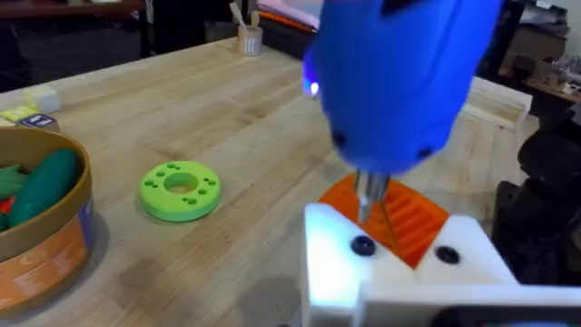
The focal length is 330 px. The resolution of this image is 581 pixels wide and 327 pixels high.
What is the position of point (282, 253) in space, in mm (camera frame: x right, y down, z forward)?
(-5, 91, 347)

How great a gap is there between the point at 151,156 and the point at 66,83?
0.263m

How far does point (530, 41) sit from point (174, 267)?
2004 millimetres

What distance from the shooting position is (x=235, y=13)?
31.02 inches

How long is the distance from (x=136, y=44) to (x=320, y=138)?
119.15 inches

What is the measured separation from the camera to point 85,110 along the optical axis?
504 mm

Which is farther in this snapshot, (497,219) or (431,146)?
(497,219)

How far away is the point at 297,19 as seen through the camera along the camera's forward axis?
0.834 metres

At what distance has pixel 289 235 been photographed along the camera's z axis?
0.370 m

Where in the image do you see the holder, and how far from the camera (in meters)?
(251, 41), 0.788 meters

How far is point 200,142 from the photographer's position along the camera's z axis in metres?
0.486

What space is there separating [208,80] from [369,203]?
58.9 centimetres

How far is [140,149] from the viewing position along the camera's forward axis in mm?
450

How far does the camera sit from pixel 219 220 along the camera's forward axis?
371 mm

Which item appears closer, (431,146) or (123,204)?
(431,146)

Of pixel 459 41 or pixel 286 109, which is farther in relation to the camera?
pixel 286 109

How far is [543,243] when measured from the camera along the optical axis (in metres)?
0.380

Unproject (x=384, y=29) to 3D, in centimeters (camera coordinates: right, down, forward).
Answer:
(2.1, -2.9, 7.1)
